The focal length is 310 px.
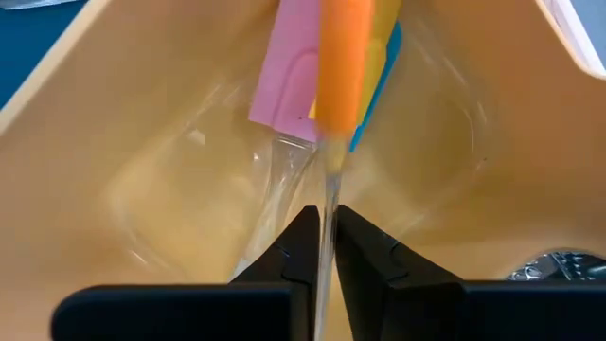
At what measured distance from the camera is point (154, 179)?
14.6 cm

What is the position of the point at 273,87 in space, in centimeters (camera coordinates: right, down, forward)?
(-1.2, -3.4, 12.9)

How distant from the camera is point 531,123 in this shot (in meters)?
0.125

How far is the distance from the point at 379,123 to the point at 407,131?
0.014 m

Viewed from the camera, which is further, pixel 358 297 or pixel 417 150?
pixel 417 150

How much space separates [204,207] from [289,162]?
47 mm

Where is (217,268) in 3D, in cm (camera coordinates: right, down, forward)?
(-4.3, 5.1, 15.7)

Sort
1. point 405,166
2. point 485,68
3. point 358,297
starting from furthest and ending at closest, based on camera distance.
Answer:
point 405,166 → point 485,68 → point 358,297

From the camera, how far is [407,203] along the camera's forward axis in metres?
0.152

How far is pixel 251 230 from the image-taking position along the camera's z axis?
154 millimetres

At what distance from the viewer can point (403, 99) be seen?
5.40 inches

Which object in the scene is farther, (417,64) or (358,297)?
(417,64)

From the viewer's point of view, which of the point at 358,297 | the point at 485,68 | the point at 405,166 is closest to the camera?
the point at 358,297

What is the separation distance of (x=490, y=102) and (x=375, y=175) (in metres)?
0.058

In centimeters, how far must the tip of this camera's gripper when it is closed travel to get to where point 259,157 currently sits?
5.2

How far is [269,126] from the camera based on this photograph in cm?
14.0

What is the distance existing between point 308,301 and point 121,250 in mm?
134

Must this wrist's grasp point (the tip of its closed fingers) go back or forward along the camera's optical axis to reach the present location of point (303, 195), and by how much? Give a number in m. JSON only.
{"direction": "forward", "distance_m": 0.040}

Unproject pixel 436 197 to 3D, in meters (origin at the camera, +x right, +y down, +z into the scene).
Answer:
(0.065, 0.014, 0.150)

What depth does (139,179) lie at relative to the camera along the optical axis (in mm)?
144

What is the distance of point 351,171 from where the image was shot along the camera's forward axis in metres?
0.147

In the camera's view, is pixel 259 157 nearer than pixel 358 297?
No

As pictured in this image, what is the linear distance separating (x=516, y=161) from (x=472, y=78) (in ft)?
0.135

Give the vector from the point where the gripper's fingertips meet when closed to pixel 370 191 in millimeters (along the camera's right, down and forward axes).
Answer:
(23, -7, 41)

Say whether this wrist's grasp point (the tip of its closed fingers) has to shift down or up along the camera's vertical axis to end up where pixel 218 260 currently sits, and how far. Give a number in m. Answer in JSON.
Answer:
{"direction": "down", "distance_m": 0.029}

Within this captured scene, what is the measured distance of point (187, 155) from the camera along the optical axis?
5.67 inches

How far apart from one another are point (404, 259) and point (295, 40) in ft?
0.303
